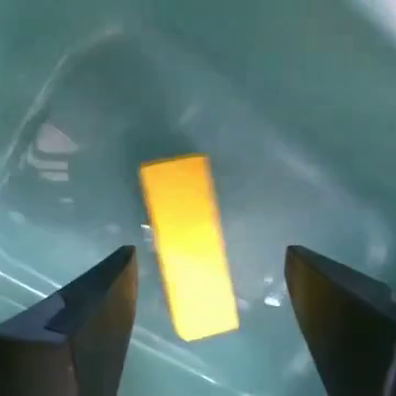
Looking at the point at [355, 186] and the point at [35, 101], what sits nearer the lens is the point at [35, 101].
The distance separating the point at [164, 50] and the point at [49, 284] is roughly 11 cm.
The yellow bar block at pixel [191, 248] and the point at [159, 359] are 6 cm apart.
The point at [13, 318] appears at a camera distance of 6 cm.
Seen from the camera, the yellow bar block at pixel [191, 248] lies at a depth of 14 cm.
The range from the camera to the point at [159, 359] is 17 cm.
Relative to the camera, the point at [242, 188] is deeper than the point at [164, 50] by 2 cm.
